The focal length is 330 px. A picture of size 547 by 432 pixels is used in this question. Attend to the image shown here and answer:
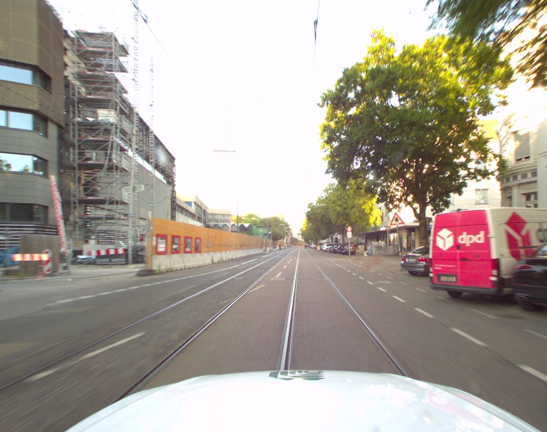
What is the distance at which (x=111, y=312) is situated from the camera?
7.54m

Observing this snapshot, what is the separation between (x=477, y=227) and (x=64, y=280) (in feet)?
52.5

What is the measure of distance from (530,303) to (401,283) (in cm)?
521

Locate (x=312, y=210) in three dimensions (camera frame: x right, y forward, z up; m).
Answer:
(6.27, 52.40, 0.71)

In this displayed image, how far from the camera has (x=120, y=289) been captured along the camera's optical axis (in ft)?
38.0

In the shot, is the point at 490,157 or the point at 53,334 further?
the point at 490,157

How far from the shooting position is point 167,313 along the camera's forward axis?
7186 mm

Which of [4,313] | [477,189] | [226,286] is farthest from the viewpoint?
[477,189]

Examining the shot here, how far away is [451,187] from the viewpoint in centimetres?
1730

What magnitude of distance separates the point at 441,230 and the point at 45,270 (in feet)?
57.7

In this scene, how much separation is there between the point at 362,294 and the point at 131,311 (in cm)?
621

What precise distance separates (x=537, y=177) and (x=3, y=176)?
32889mm

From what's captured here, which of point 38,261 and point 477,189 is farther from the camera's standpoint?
point 477,189

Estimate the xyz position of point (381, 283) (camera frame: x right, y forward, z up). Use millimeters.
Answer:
(4204, 12485, -2596)

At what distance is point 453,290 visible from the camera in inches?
343

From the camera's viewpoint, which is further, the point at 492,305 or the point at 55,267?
the point at 55,267

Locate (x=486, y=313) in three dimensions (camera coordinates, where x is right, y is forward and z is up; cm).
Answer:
(481, 705, -216)

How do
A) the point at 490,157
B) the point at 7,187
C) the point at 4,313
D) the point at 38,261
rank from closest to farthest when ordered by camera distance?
the point at 4,313
the point at 490,157
the point at 38,261
the point at 7,187

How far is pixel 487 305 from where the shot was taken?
7.94 meters

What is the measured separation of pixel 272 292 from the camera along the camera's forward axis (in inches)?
404

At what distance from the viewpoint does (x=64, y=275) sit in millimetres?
16490

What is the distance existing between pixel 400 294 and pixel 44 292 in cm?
1136

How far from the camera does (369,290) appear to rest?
10.4 meters
